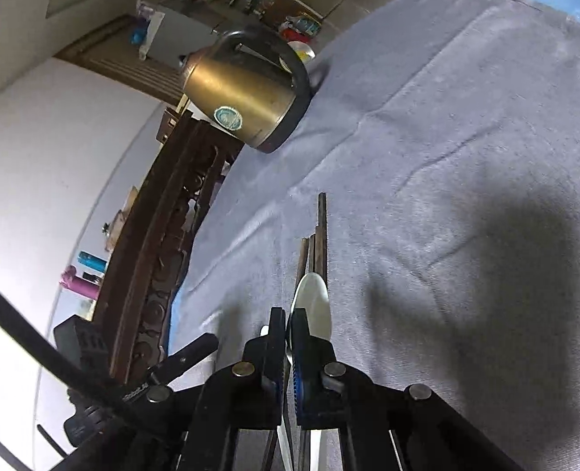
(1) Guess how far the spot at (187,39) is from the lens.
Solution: 217.1 cm
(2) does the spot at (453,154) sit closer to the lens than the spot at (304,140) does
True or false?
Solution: True
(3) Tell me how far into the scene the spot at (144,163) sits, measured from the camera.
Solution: 183.5 cm
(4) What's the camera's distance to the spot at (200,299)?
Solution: 47.9 cm
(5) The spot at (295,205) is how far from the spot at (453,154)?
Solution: 19.6 cm
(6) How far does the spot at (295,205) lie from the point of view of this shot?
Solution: 32.4 cm
